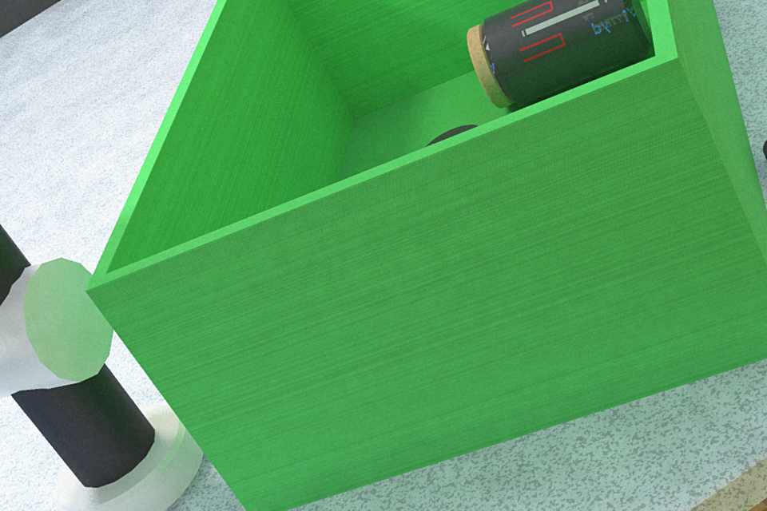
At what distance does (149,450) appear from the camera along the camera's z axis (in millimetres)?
1086

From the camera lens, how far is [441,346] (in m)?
0.909

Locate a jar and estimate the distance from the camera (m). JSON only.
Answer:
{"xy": [554, 45], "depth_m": 1.262}

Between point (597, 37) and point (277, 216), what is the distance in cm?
49.5

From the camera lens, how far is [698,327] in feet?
2.895

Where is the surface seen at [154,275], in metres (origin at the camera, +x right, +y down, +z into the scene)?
(-0.146, 0.013, 0.897)

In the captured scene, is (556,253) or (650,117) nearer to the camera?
(650,117)

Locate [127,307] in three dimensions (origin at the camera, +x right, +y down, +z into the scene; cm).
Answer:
(-16.6, 3.4, 91.4)

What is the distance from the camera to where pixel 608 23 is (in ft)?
4.087

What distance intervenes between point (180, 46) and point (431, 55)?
65.0 centimetres

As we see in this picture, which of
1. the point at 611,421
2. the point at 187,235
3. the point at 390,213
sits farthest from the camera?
the point at 187,235

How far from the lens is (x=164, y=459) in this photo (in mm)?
1067

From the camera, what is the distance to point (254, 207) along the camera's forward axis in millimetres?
1173

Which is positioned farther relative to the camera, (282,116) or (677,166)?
(282,116)

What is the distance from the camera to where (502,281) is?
87.6 cm

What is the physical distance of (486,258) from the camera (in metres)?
0.867

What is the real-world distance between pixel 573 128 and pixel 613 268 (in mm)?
101

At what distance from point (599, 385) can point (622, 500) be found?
90 mm
